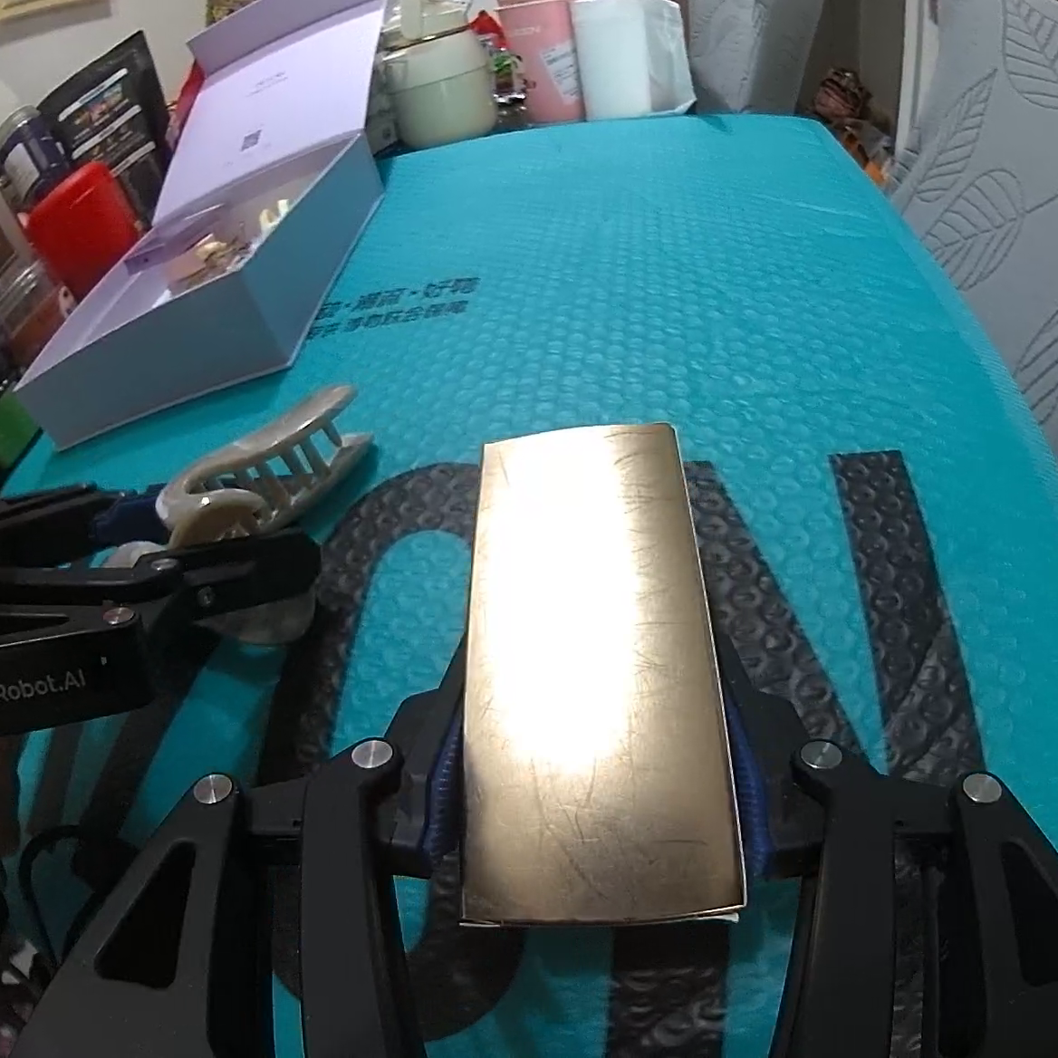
need width of the gold rectangular box at [596, 745]
4.4 cm
Is the gold rectangular box at [596, 745] nearer to the camera than the cream kettle at [435, 70], or the other way round?
the gold rectangular box
